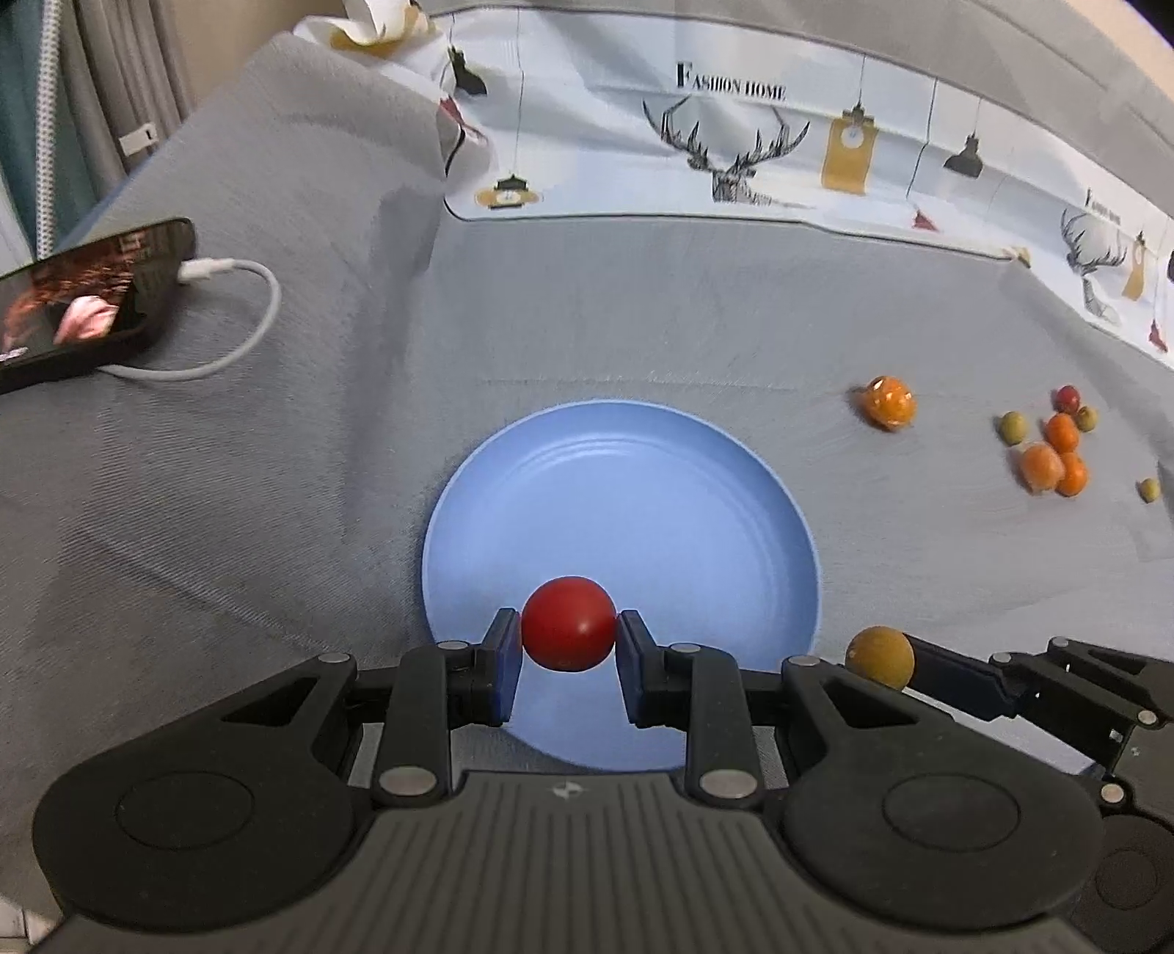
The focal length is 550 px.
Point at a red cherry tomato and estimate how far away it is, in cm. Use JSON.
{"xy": [569, 617], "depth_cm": 14.4}
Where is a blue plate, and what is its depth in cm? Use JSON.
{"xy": [637, 498], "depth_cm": 30.1}
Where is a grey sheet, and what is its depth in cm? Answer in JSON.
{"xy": [197, 538], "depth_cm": 16.5}
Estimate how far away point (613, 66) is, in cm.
43.6
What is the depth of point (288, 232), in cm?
23.1
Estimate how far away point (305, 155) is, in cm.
25.0
